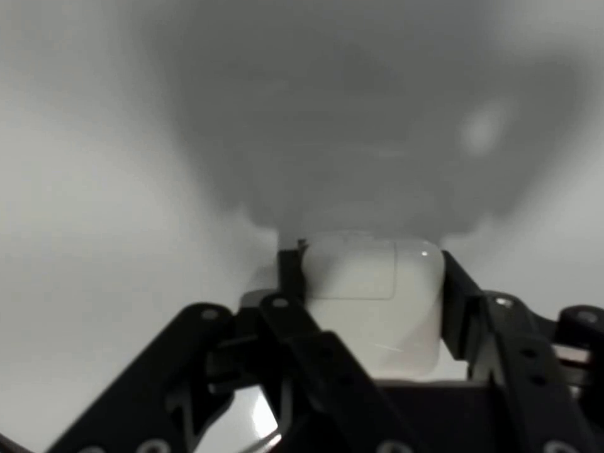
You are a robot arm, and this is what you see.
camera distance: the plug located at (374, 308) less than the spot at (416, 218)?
Yes
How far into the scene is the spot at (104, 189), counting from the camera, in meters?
About 0.174 meters
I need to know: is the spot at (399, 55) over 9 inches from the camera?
No
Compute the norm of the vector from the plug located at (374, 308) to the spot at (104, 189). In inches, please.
About 4.3 inches
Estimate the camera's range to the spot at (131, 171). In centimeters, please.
About 17.3 centimeters
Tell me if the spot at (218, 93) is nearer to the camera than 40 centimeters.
Yes
